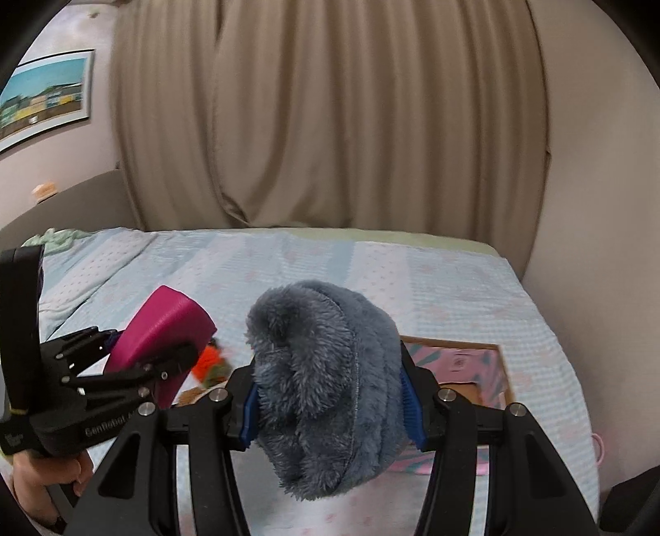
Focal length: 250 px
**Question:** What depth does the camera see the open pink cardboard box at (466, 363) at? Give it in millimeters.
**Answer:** 359 millimeters

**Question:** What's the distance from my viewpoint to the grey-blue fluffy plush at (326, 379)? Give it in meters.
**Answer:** 0.082 meters

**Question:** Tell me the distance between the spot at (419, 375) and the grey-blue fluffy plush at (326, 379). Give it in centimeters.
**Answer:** 3.5 centimeters

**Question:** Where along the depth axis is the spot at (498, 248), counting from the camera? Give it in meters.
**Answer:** 0.871 meters

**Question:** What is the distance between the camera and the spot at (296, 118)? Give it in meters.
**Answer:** 0.821 meters

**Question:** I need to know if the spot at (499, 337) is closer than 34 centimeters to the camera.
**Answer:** no

